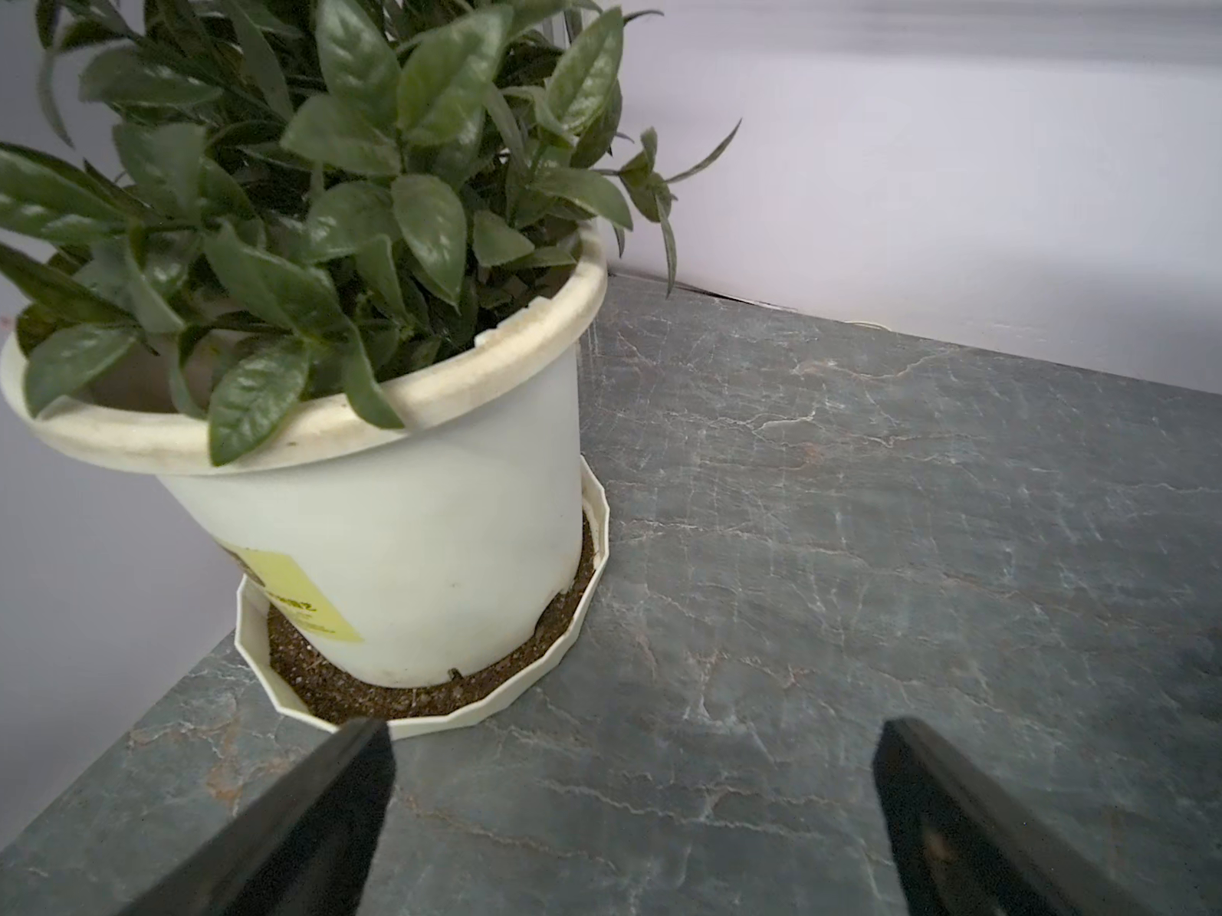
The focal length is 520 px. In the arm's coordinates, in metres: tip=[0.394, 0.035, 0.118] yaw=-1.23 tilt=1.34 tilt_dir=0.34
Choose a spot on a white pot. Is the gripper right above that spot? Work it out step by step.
White pot: at (392, 526)
Spot straight below the gripper: (629, 895)
Offset right in the picture ≈ -0.065 m
Offset up in the picture ≈ 0.057 m
Picture right, in the arm's axes = (cos(yaw), sin(yaw)) = (cos(-1.23), sin(-1.23)) = (0.334, -0.942)
Picture up, in the arm's axes = (-sin(yaw), cos(yaw)) = (0.942, 0.334)
Move = offset right * picture right + offset up * picture up = -0.065 * (0.334, -0.942) + 0.057 * (0.942, 0.334) = (0.032, 0.080) m
Target = tip + move = (0.394, 0.035) + (0.032, 0.080) = (0.426, 0.115) m
Length of the move = sqrt(0.032^2 + 0.080^2) = 0.086 m
Lined up (within 0.02 m)? 0.086 >= 0.02, so no
